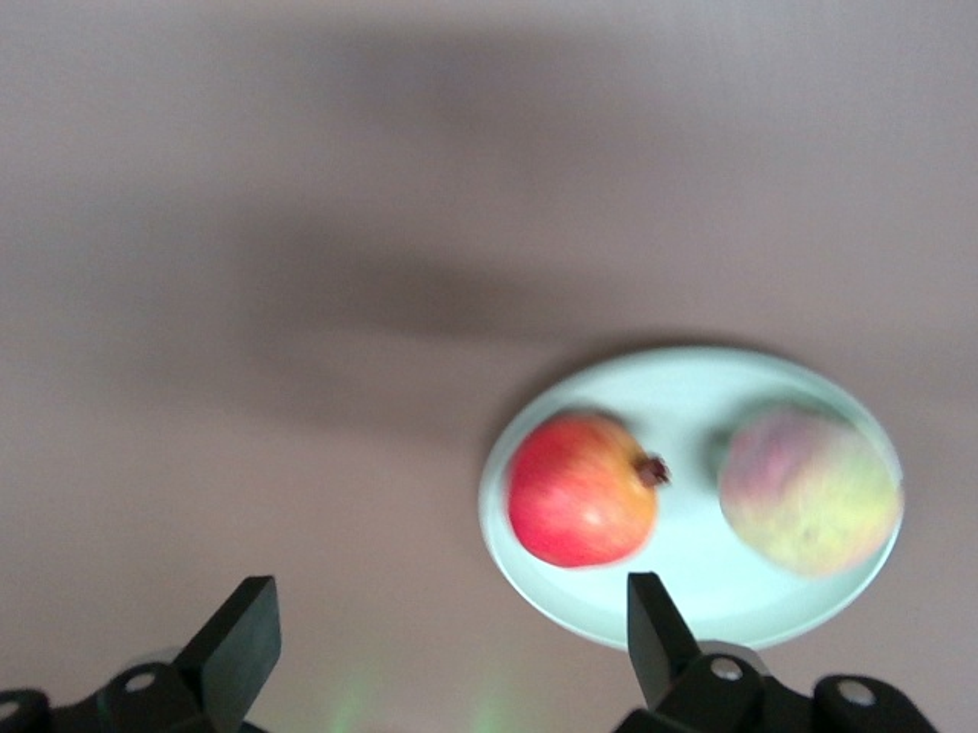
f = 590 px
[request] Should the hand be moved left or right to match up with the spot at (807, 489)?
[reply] right
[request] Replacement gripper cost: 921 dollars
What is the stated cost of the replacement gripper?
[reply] 921 dollars
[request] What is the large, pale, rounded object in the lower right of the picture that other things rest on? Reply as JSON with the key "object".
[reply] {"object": "plate"}
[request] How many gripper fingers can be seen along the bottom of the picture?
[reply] Two
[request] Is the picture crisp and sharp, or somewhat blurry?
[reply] Somewhat blurry
